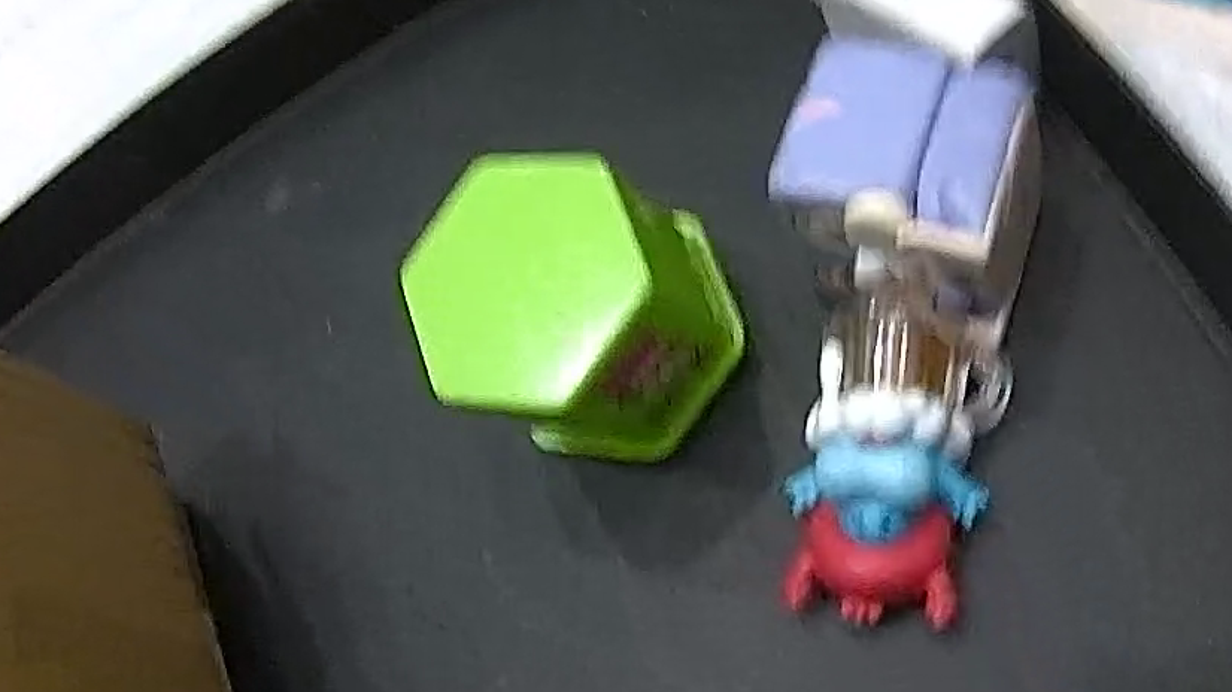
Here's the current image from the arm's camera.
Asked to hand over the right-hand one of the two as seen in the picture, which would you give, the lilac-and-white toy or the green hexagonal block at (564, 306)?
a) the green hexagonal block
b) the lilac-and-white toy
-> b
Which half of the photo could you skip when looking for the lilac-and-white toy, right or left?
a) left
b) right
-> a
